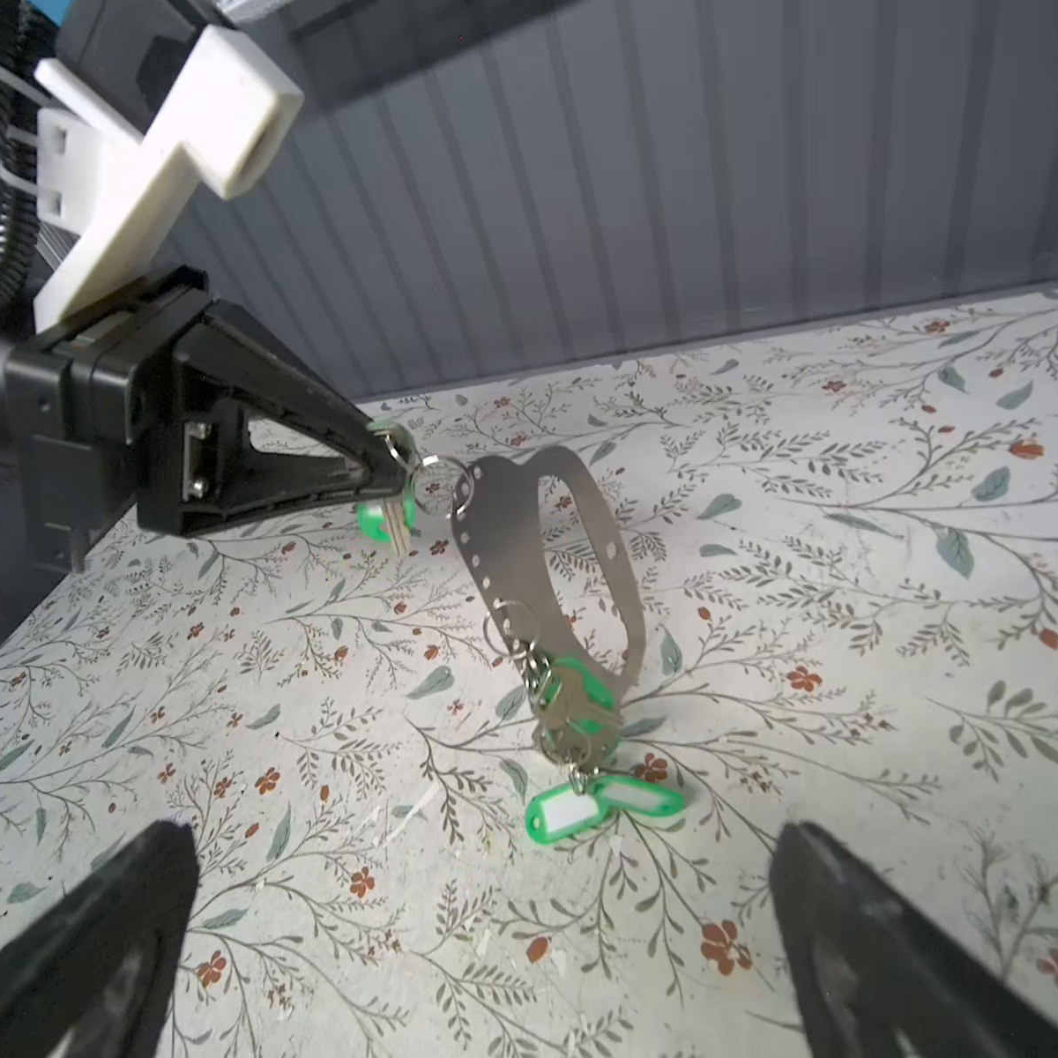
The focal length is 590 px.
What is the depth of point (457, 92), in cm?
52.4
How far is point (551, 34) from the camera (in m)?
0.47
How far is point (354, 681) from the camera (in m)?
0.42
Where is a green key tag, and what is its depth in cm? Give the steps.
Pixel: (560, 813)
Edges: (525, 821), (666, 788)
Size in the image = √((666 - 525)² + (821 - 788)²) = 145 px
Physical size ≈ 7.2 cm
Depth = focal length · physical size / size in the image = 590 · 7.2 / 145 = 29.3 cm
